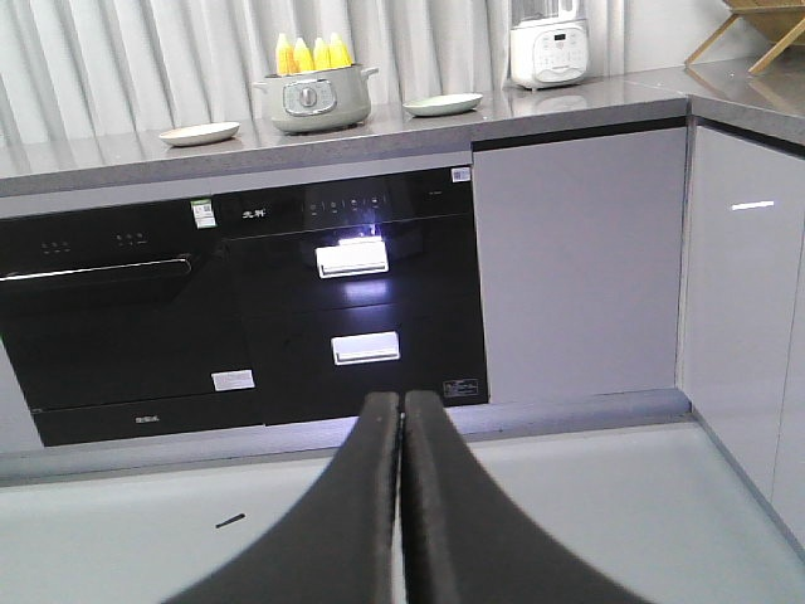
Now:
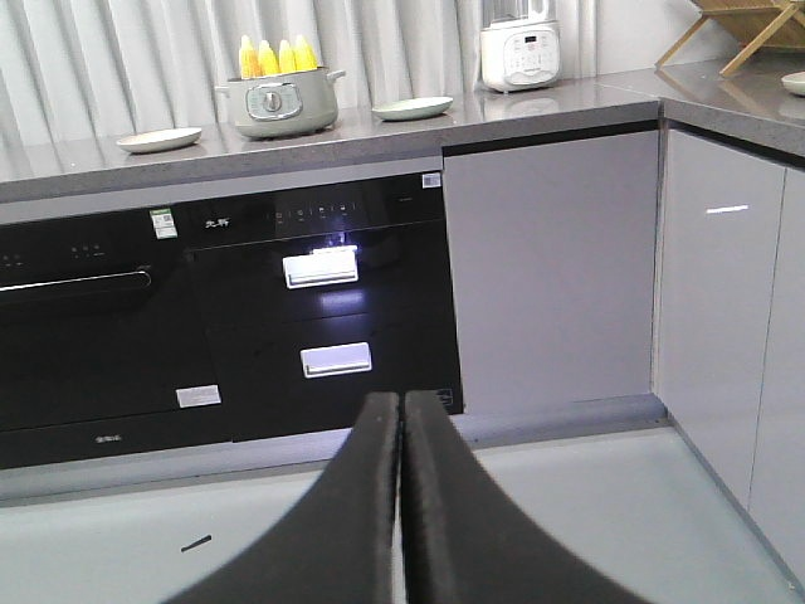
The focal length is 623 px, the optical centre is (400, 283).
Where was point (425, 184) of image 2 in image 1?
[455, 178]
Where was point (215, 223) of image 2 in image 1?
[252, 214]
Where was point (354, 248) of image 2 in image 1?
[381, 240]
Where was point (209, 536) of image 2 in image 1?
[242, 514]
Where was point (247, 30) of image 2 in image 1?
[282, 29]
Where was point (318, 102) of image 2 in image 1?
[352, 98]
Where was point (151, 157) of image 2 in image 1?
[191, 150]
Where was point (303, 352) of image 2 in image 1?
[334, 340]
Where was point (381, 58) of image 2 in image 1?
[412, 56]
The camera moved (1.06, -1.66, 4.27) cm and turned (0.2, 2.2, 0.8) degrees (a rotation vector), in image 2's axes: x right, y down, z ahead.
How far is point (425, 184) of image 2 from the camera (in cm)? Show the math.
Same point in image 1: (455, 178)
Lens distortion: small
With the camera's turn undone = (455, 178) rotated by (-0.2, -2.2, -0.8) degrees = (429, 180)
Disparity in x = 429 - 425 = 4 px, too small to triangulate
Depth ≈ 135.4 cm
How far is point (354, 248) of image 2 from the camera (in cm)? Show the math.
Same point in image 1: (381, 240)
Lens distortion: small
With the camera's turn undone = (381, 240) rotated by (-0.2, -2.2, -0.8) degrees = (356, 243)
Disparity in y = 243 - 248 = -5 px, too small to triangulate
Depth ≈ 140.8 cm
